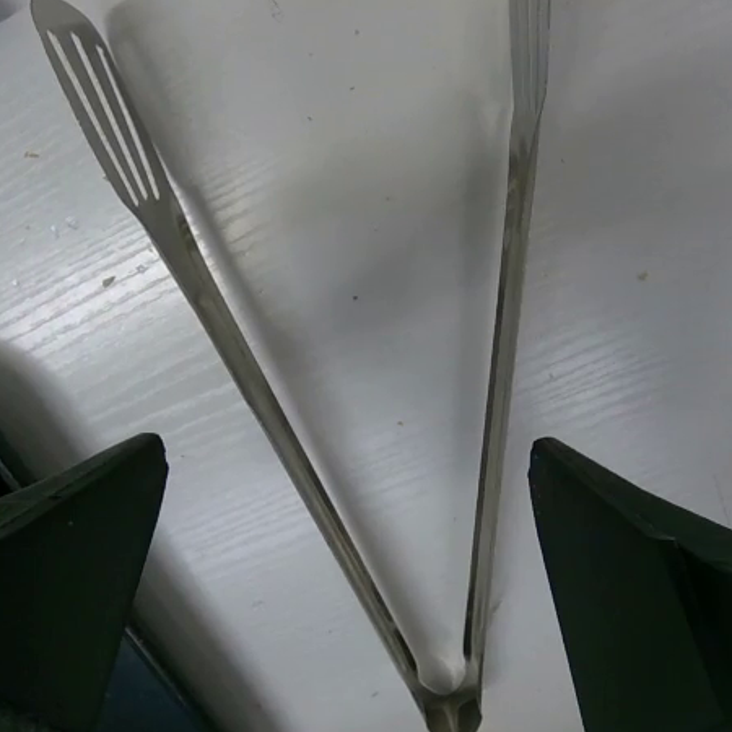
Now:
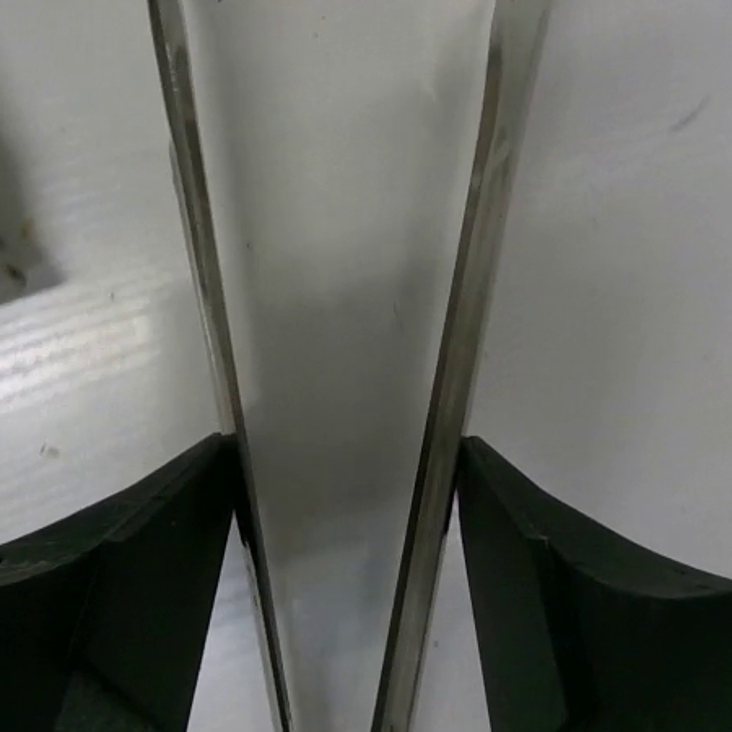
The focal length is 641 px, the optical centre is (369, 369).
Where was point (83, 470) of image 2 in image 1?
[62, 170]
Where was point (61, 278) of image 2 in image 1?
[13, 9]
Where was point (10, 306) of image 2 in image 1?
out of view
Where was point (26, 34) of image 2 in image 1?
out of view
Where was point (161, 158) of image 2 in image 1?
out of view
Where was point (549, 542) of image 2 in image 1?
on the gripper
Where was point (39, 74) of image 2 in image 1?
out of view
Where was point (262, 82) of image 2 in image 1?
out of view
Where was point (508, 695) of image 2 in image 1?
on the gripper
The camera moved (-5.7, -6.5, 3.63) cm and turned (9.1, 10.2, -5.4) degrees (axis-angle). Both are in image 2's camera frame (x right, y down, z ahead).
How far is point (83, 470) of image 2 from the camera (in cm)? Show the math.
In image 1: (62, 170)
Lens distortion: small
With the camera's turn undone = (62, 170) rotated by (-9.1, -10.2, 5.4) degrees = (-58, 228)
Shift in y = 228 - 470 = -242 px
Pixels from centre = 228 - 369 = -141 px
Depth = (focal length * move down - pixels from centre * move ahead) / shift = (641 * (-6.5) - (-141) * 3.63) / (-242) = (-4166.5 - (-511.83)) / (-242) = -3654.67 / (-242) = 15.1 cm
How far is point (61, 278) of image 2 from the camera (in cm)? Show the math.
In image 1: (13, 9)
Lens distortion: small
With the camera's turn undone = (13, 9) rotated by (-9.1, -10.2, 5.4) degrees = (-82, 63)
Shift in y = 63 - 278 = -215 px
Pixels from centre = 63 - 369 = -306 px
Depth = (focal length * move down - pixels from centre * move ahead) / shift = (641 * (-6.5) - (-306) * 3.63) / (-215) = (-4166.5 - (-1110.78)) / (-215) = -3055.72 / (-215) = 14.2 cm
